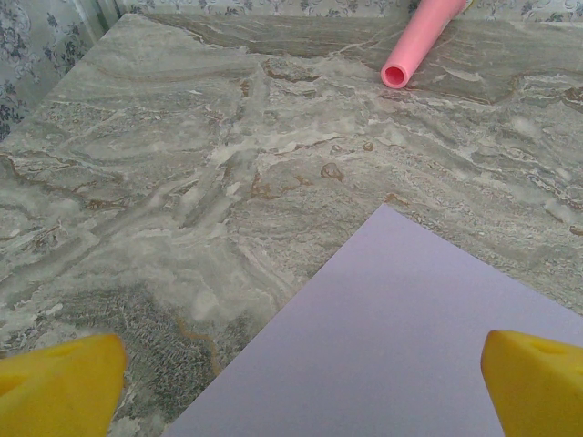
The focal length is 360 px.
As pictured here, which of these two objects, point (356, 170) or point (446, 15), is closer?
point (356, 170)

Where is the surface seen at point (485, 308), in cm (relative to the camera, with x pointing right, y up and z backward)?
(8.8, -4.1, -16.4)

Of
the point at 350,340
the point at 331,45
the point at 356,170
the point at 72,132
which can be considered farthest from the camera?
the point at 331,45

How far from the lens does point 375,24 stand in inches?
13.65

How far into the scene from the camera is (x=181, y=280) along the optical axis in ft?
0.59

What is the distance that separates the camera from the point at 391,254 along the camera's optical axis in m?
0.18

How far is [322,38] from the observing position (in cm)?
33.1

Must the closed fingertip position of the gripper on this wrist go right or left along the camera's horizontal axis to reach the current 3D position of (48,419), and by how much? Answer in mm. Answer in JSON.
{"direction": "left", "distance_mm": 49}

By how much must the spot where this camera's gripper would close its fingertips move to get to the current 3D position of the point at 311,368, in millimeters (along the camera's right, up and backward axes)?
(5, -28, -58)

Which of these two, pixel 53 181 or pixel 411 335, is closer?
pixel 411 335

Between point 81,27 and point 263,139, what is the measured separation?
304mm

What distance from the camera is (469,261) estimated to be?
7.08 inches

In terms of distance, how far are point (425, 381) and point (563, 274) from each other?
3.61 inches

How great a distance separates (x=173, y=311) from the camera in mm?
169

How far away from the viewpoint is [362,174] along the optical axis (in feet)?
0.72

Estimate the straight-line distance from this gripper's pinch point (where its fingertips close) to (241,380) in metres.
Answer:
0.07

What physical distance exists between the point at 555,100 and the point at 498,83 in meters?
0.04

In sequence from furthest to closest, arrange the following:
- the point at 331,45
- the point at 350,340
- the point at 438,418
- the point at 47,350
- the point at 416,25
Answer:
the point at 331,45 → the point at 416,25 → the point at 350,340 → the point at 438,418 → the point at 47,350

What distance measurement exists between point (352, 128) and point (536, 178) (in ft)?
0.39

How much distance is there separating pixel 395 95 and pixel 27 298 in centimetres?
26.7

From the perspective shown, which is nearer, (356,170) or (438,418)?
(438,418)

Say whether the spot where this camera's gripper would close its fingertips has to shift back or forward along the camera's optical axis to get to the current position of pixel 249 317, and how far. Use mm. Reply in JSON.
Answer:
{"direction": "forward", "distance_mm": 73}

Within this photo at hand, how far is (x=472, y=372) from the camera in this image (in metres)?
0.15

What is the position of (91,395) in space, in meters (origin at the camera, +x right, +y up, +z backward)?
(-0.046, -0.040, -0.080)

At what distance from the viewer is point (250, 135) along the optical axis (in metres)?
0.25

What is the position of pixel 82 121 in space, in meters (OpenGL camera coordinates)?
(-0.160, 0.073, -0.266)

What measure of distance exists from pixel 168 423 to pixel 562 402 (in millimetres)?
133
